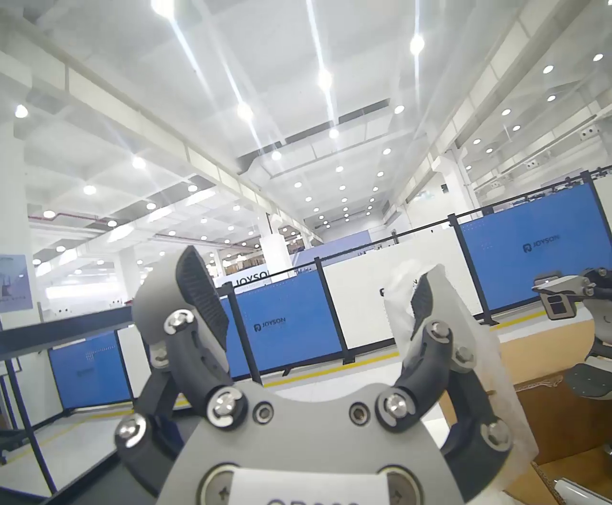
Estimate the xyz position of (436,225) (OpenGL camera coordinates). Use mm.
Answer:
(1298, 287, -2373)

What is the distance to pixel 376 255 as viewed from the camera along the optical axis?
7.996ft

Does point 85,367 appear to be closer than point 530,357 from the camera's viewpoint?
No

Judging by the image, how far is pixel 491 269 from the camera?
2243mm

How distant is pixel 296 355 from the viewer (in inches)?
99.95

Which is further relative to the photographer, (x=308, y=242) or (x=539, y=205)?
(x=308, y=242)

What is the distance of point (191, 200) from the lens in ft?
25.937

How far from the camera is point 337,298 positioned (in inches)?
97.86

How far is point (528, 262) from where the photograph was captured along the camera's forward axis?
7.167 feet

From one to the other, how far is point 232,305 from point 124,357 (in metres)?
3.301

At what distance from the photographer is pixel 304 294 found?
100.22 inches

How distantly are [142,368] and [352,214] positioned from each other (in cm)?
981.6

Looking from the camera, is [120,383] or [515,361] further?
[120,383]

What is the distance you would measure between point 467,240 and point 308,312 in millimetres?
1818

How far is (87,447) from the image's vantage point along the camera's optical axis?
1.945 m

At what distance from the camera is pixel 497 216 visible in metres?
2.245

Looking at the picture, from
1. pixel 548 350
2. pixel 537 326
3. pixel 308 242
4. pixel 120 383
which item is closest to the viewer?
pixel 548 350

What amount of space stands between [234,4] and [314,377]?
586.5 cm

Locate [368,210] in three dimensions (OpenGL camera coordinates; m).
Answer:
(2.712, 2.059, -11.000)

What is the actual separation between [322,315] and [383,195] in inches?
379.59

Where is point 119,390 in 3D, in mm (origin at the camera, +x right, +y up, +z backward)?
(-2559, -1822, -2835)

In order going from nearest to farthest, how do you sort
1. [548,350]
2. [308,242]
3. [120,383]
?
[548,350] → [120,383] → [308,242]

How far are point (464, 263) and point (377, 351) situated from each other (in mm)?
1285
